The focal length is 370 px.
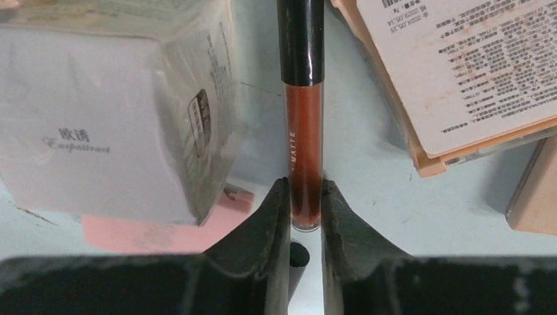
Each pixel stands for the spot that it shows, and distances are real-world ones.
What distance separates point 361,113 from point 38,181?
0.324 feet

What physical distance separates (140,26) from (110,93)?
16 millimetres

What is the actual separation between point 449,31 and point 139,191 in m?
0.094

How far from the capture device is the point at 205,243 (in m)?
0.171

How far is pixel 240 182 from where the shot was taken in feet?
0.512

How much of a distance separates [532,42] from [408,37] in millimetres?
33

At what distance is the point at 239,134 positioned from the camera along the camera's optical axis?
13.0 cm

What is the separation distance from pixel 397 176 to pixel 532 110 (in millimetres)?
52

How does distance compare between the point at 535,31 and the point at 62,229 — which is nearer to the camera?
the point at 535,31

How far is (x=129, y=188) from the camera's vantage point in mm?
102

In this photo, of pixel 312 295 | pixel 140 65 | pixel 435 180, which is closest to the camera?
pixel 140 65

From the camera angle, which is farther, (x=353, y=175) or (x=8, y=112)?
(x=353, y=175)

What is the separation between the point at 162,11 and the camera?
0.093 m

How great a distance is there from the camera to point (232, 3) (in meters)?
0.112

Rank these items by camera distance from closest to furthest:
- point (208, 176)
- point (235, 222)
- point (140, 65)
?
point (140, 65) < point (208, 176) < point (235, 222)

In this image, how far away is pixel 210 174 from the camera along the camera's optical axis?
0.110 metres

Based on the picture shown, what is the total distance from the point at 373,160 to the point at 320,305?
0.330 ft

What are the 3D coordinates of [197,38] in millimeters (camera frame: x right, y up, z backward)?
(-20, 30, -94)

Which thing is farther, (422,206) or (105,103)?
(422,206)

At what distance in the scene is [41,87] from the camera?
0.087m

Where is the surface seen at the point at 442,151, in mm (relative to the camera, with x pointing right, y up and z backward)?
(54, 2, -117)

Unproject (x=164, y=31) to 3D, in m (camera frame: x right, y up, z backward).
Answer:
(-0.025, 0.028, -0.082)

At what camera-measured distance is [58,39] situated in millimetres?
79
